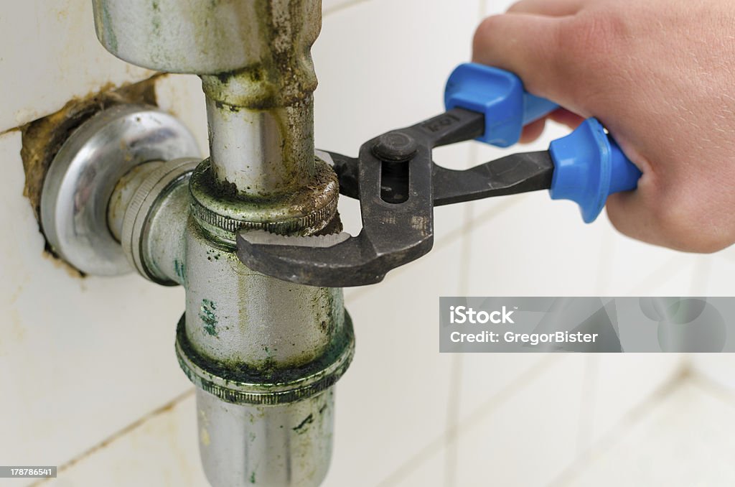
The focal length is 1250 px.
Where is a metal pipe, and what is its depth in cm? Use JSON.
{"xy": [262, 147], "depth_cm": 37.0}
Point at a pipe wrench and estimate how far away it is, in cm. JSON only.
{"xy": [428, 184], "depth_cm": 40.9}
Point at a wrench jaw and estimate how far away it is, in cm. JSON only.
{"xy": [323, 258], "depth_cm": 35.9}
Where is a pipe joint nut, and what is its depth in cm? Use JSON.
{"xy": [267, 379], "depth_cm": 39.3}
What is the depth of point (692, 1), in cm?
45.7
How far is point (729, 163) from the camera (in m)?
0.445
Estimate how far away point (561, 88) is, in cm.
48.6
